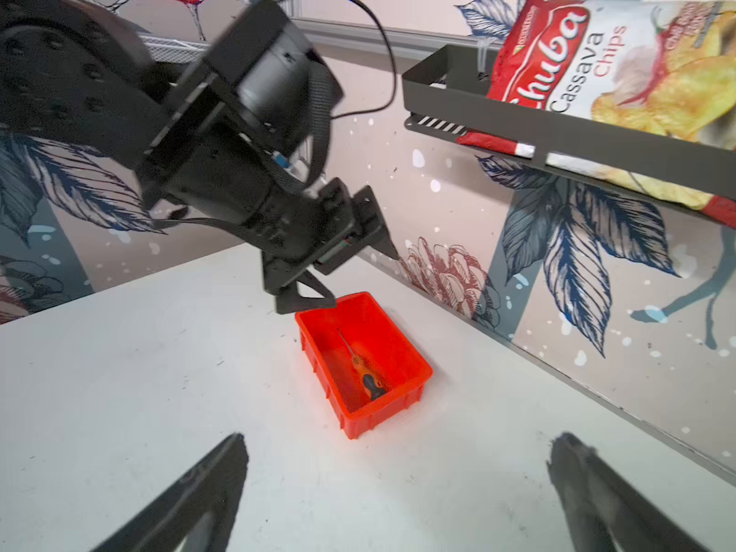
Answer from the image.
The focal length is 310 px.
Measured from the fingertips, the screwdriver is 14.6 inches away.
